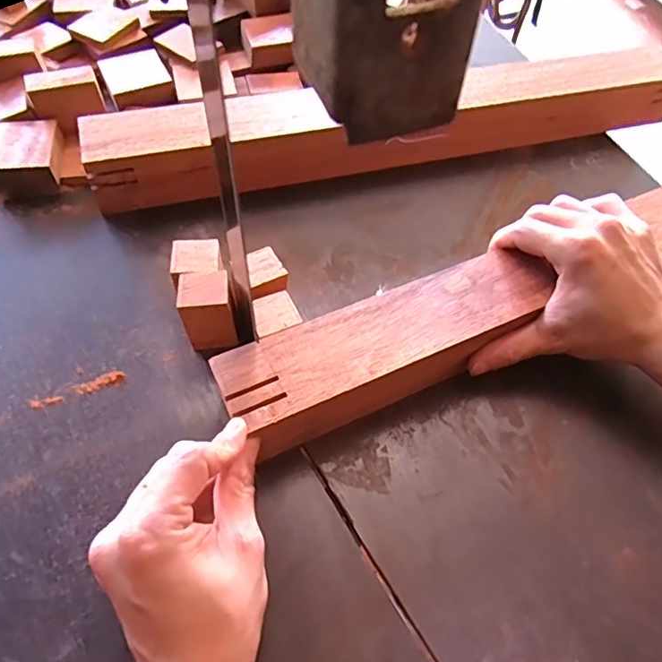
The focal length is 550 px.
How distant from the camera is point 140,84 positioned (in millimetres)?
517

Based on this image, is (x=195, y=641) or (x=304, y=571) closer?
(x=195, y=641)

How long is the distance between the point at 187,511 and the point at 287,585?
0.094 m

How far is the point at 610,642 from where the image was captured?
0.307 meters

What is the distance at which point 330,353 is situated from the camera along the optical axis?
1.112ft

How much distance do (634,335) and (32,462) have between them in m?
0.384

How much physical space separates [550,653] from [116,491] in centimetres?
27.0

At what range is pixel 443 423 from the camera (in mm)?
374

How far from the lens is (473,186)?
49.8 cm

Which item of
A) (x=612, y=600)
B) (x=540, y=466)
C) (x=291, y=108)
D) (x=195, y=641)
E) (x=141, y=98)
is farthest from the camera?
(x=141, y=98)

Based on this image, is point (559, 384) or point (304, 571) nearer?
point (304, 571)

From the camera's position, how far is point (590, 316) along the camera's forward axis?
1.135 feet

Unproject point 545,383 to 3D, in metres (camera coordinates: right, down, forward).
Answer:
(0.154, 0.038, 0.389)

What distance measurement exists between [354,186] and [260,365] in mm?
230

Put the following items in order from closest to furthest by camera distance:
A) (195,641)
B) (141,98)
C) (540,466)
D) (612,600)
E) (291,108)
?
(195,641)
(612,600)
(540,466)
(291,108)
(141,98)

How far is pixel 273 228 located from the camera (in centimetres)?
45.6

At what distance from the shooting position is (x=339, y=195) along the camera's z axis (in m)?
0.487

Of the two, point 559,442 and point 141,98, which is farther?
point 141,98

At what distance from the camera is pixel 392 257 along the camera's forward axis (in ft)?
1.469

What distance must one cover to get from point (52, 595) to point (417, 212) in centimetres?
37.5

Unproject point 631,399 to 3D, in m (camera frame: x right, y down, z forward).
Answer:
(0.215, 0.049, 0.386)

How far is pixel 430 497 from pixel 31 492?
245mm

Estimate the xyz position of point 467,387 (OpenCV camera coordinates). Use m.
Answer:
(0.097, 0.040, 0.389)
